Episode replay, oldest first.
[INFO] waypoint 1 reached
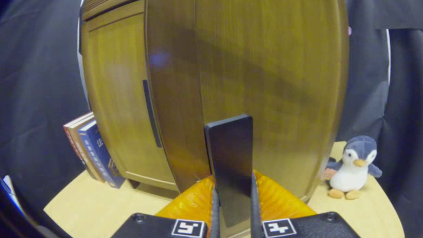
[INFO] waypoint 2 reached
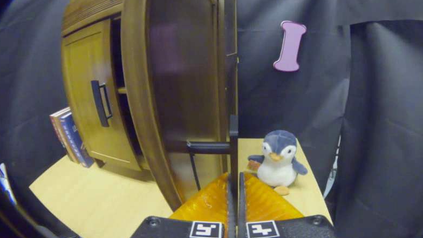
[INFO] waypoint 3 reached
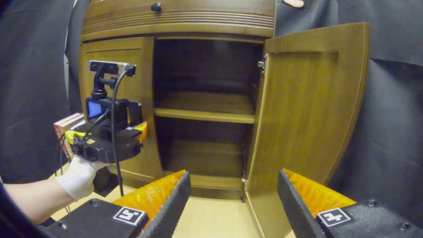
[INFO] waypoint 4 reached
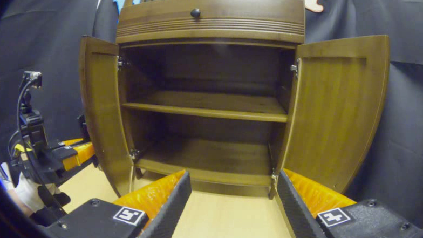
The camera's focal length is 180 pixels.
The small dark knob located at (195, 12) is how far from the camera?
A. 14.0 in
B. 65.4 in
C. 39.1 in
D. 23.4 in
A
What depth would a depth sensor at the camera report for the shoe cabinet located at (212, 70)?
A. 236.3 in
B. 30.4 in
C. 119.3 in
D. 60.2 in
B
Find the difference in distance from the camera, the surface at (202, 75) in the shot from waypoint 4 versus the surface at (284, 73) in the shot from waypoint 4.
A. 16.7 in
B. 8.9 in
B
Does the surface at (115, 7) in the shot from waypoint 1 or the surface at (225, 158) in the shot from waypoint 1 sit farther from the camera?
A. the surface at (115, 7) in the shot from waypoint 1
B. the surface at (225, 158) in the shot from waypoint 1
A
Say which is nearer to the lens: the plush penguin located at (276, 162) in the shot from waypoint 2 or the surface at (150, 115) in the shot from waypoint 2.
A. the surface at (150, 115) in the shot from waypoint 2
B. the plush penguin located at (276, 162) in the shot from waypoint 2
A
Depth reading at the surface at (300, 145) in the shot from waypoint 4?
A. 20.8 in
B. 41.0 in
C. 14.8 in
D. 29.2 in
C
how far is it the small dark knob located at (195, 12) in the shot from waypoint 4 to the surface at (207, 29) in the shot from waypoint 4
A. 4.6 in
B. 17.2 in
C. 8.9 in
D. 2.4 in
D
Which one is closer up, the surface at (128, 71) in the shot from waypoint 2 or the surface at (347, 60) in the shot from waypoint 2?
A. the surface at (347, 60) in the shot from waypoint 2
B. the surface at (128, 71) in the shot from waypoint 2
B
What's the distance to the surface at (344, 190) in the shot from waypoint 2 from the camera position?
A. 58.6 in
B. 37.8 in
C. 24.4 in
C
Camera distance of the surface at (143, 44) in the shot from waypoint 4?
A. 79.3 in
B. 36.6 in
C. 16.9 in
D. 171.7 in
C
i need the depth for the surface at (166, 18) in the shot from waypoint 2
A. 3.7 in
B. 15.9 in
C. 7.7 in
A
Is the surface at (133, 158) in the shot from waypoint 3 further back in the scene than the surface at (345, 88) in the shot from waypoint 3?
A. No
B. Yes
B
